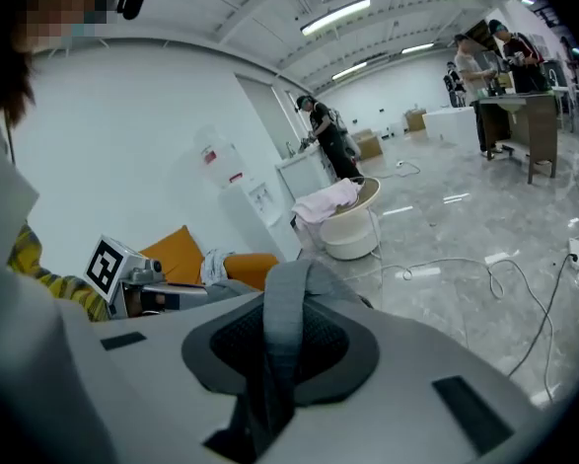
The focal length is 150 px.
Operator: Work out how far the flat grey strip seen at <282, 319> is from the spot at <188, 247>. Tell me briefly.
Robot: About 0.864m, straight-line.
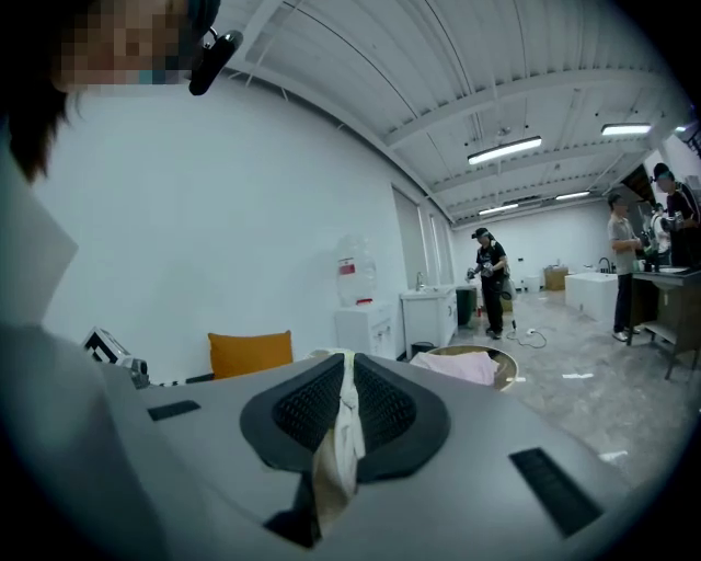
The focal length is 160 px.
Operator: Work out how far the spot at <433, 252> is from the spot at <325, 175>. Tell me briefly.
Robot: About 2.998m, straight-line.
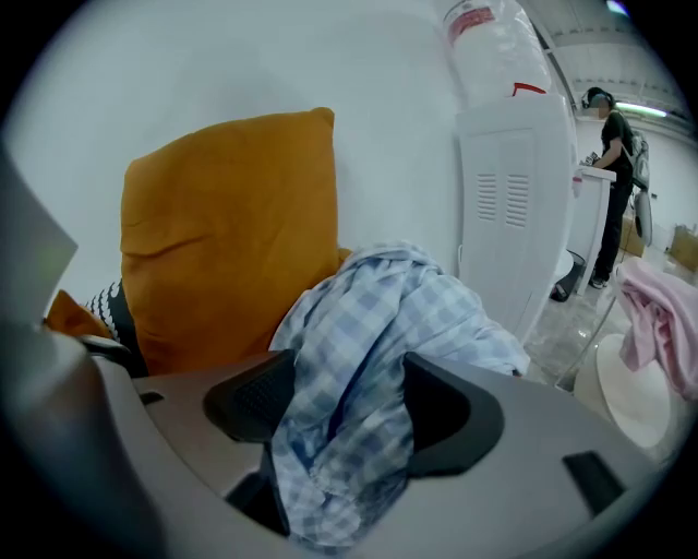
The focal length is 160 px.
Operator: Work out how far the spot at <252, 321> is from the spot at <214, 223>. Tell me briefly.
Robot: About 0.103m, straight-line.
